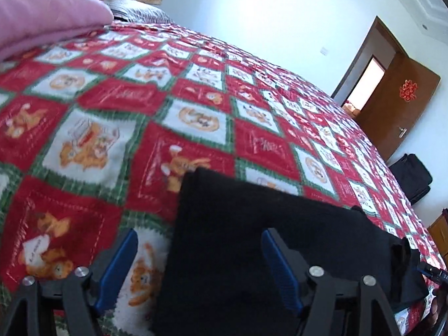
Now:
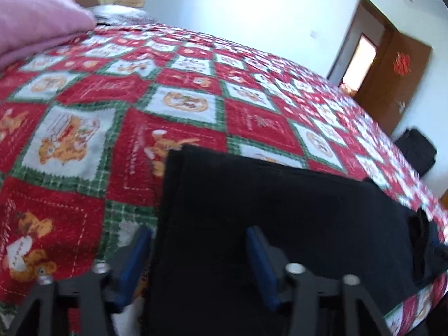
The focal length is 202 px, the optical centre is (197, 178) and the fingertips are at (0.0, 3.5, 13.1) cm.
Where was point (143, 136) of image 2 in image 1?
[161, 151]
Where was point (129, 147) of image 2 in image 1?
[148, 161]
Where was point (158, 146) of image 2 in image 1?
[174, 163]
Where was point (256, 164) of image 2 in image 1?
[260, 190]
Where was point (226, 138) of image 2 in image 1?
[234, 160]
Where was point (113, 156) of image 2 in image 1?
[132, 167]
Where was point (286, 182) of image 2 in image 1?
[283, 210]
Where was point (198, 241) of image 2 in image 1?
[205, 254]
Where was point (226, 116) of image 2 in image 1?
[235, 138]
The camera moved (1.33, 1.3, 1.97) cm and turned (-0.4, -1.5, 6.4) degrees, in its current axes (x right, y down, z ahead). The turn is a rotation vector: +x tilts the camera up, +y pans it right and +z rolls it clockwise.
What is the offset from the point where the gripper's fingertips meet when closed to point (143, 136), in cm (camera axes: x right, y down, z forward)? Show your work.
Match in image 1: (161, 151)
Lens distortion: small
Without the rotation = (161, 151) rotated by (0.4, 1.5, -6.4) degrees = (164, 154)
Disparity in x = 164 − 143 = 21 px
Pixels from centre = 164 − 197 = -33 px
Depth = (focal length × move right − pixels from centre × move ahead) ÷ disparity = (202 × 1.33 − (-33) × 1.97) ÷ 21 = (268.66 − (-65.01)) ÷ 21 = 333.67 ÷ 21 = 15.9 cm
Right of the camera ≈ -4.4 cm
Down from the camera ≈ -3.4 cm
Offset = (right, down, depth) − fingertips = (-4.4, -3.4, 15.9) − (0.0, 3.5, 13.1) = (-4.4, -6.9, 2.8) cm
If I closed now, would that point be between the fingertips? no
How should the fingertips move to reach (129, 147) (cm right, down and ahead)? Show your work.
Match in image 1: (148, 161)
Lens distortion: too large to triangulate
Depth by eye ≈ 14.7 cm
Right of the camera ≈ -5.2 cm
Down from the camera ≈ -2.3 cm
Offset = (right, down, depth) − fingertips = (-5.2, -2.3, 14.7) − (0.0, 3.5, 13.1) = (-5.2, -5.8, 1.6) cm
If I closed now, would that point be between the fingertips? no
